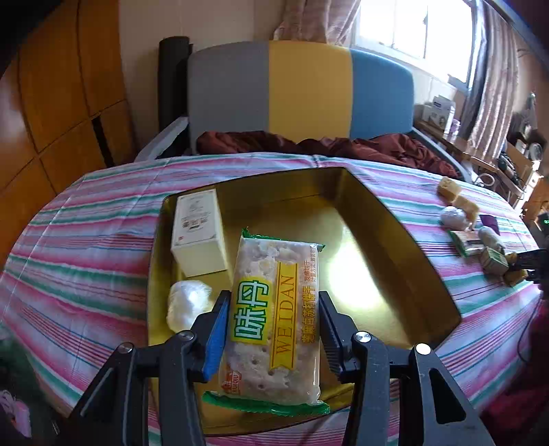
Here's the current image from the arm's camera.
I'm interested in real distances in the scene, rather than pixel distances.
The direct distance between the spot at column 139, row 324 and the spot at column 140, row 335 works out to 0.013 meters.
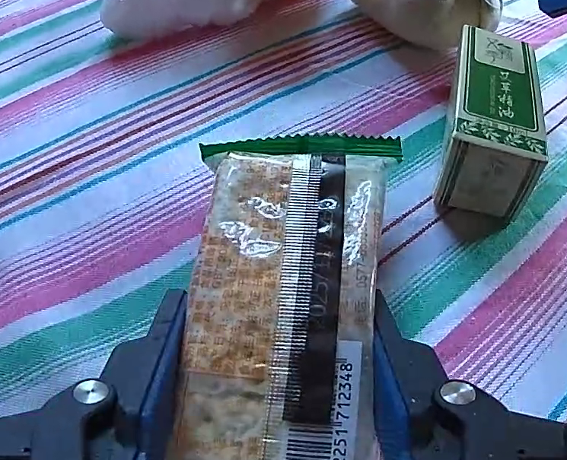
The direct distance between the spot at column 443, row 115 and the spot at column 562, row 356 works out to 0.105 meters.
